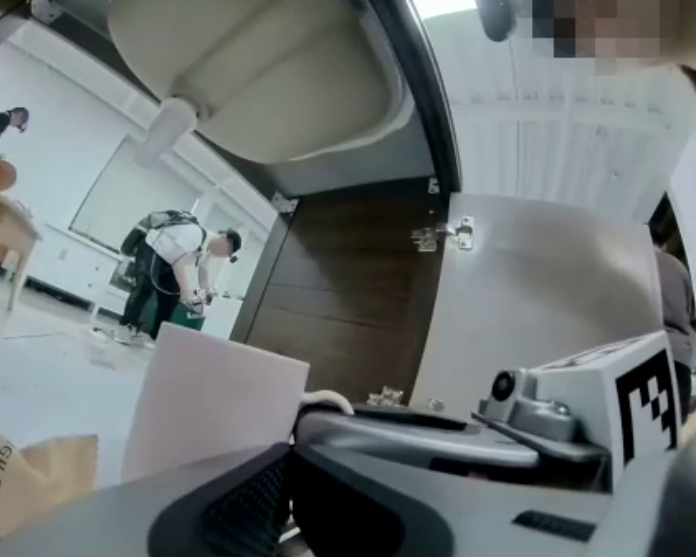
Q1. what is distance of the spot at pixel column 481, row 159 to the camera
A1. I'd estimate 106.0 in.

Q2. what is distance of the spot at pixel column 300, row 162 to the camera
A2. I'd estimate 22.6 in.

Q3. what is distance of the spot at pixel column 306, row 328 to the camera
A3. I'd estimate 18.7 in.

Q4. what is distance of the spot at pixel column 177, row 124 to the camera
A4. I'd estimate 9.6 in.

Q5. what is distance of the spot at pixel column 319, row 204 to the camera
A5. I'd estimate 24.7 in.

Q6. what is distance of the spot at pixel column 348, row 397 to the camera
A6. I'd estimate 14.8 in.

